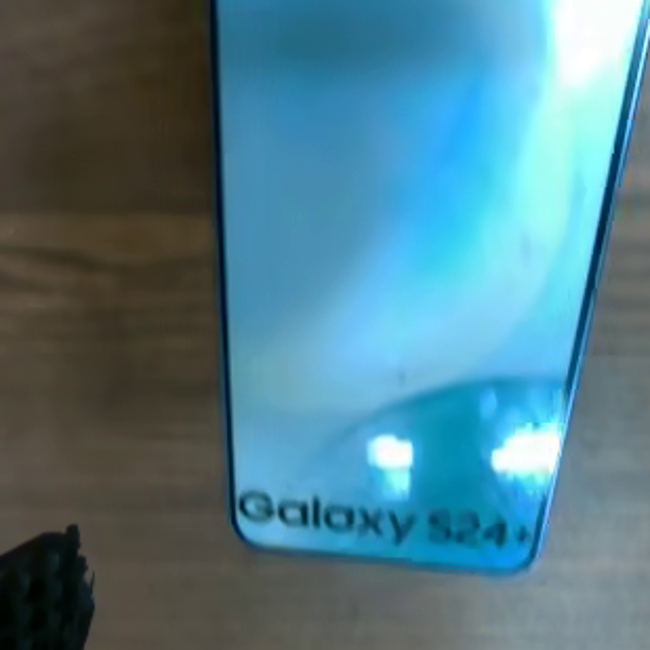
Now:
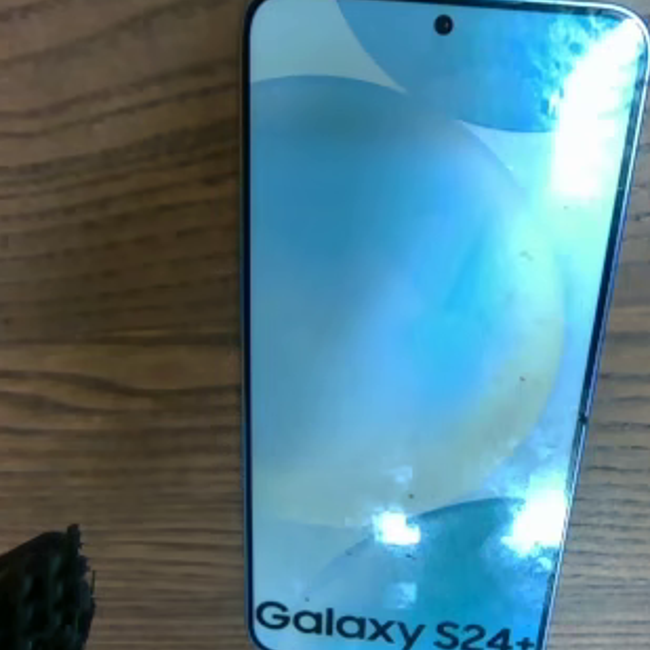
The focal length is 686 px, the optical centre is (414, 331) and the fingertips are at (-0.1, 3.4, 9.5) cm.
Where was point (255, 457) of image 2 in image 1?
[233, 343]
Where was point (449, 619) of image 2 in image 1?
[442, 507]
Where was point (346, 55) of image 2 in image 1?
out of view
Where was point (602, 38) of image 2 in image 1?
out of view
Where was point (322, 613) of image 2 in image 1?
[309, 504]
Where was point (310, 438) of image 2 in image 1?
[295, 324]
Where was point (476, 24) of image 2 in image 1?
out of view
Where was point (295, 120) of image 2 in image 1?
out of view
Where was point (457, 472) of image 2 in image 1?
[452, 350]
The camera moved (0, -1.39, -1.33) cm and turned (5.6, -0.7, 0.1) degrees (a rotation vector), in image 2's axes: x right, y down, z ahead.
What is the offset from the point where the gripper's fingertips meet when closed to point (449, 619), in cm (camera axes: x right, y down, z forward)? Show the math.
Match in image 1: (442, 507)
Lens distortion: small
With the camera's turn undone = (442, 507) rotated by (-5.6, 0.7, -0.1) degrees = (452, 581)
Disparity in y = 581 − 619 = -38 px
Pixels from centre = 581 − 331 = 250 px
Depth = (focal length × move down − pixels from centre × move ahead) / disparity = (686 × (-1.39) − 250 × (-1.33)) / (-38) = (-953.54 − (-332.5)) / (-38) = -621.04 / (-38) = 16.3 cm
Right of the camera = (x − centre x) × depth / focal length = (449 − 414) × 16.3 / 686 = 0.8 cm
Down from the camera = (y − centre y) × depth / focal length = (619 − 331) × 16.3 / 686 = 6.8 cm
Offset = (right, down, depth) − fingertips = (0.8, 6.8, 16.3) − (-0.1, 3.4, 9.5) = (0.9, 3.4, 6.8) cm
Is that point where the fingertips would close? no
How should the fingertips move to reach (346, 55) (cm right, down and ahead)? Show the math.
Match in image 1: out of view, so can't triangulate
Depth ≈ 12.7 cm
Right of the camera = (x − centre x) × depth / focal length = (346 − 414) × 12.7 / 686 = -1.3 cm
Down from the camera = (y − centre y) × depth / focal length = (55 − 331) × 12.7 / 686 = -5.1 cm
Offset = (right, down, depth) − fingertips = (-1.3, -5.1, 12.7) − (-0.1, 3.4, 9.5) = (-1.2, -8.5, 3.2) cm
Is that point where the fingertips would close? no
